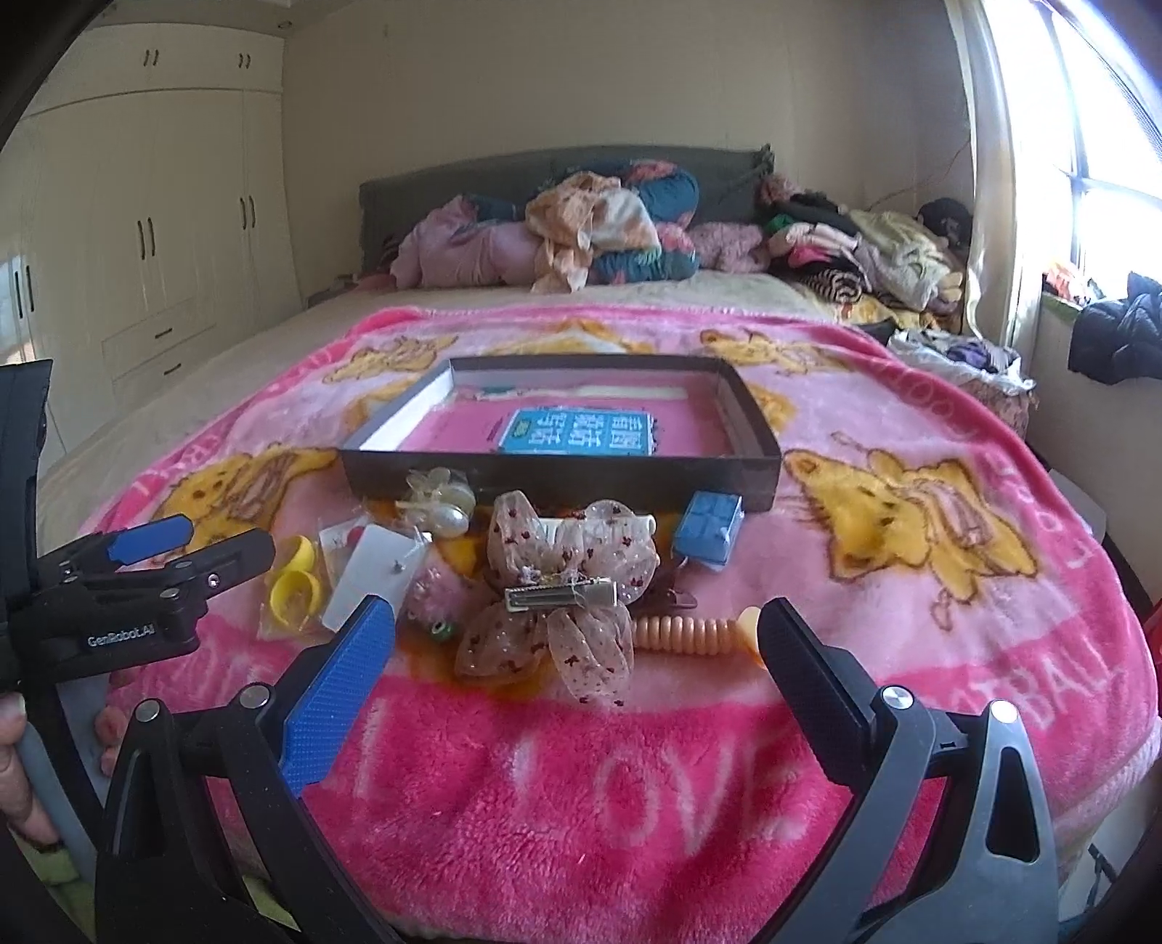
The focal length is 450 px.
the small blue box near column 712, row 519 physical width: 3.2 centimeters
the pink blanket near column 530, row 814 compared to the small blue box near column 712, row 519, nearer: the pink blanket
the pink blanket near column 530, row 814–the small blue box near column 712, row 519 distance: 17.4 centimeters
